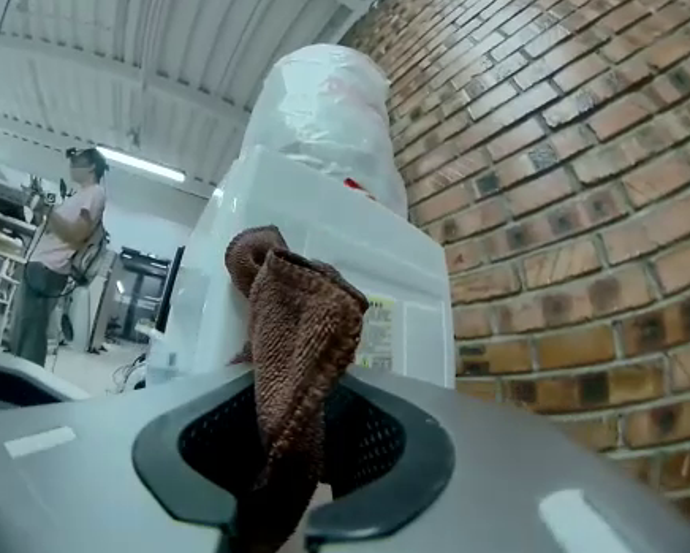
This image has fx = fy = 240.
From where the picture was taken, the surface at column 488, row 324 is about 0.38 m away.
In camera coordinates, the surface at column 225, row 41 has a depth of 1.25 m.
The estimated depth of the surface at column 162, row 213 from the camera is 3.05 m.
Measured in 3D, the distance from the surface at column 407, row 260 to the surface at column 190, row 165 is 3.59 m.
Between the surface at column 182, row 186 and the surface at column 407, row 260, the one that comes first in depth is the surface at column 407, row 260.
The surface at column 488, row 324 lies at a distance from the surface at column 209, row 173 of about 3.65 m.
The range from the camera to the surface at column 190, row 165 is 2.65 m.
The z-distance from the camera to the surface at column 209, row 173 is 2.87 m.
